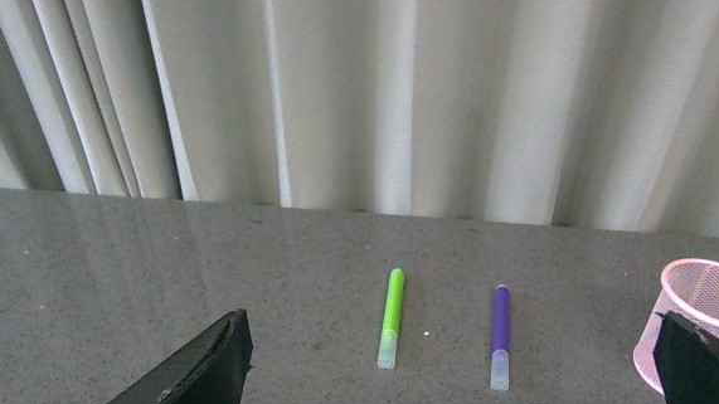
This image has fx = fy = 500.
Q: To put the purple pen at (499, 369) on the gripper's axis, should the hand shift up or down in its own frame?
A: down
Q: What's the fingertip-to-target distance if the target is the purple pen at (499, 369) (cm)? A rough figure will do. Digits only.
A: 37
